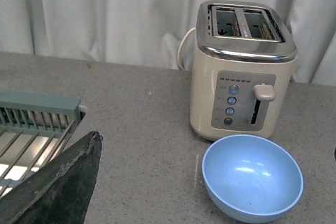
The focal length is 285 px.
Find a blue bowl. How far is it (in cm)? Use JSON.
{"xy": [252, 177], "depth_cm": 43.8}
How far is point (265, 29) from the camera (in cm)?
49.2
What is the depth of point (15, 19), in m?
0.66
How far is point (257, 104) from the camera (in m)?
0.43
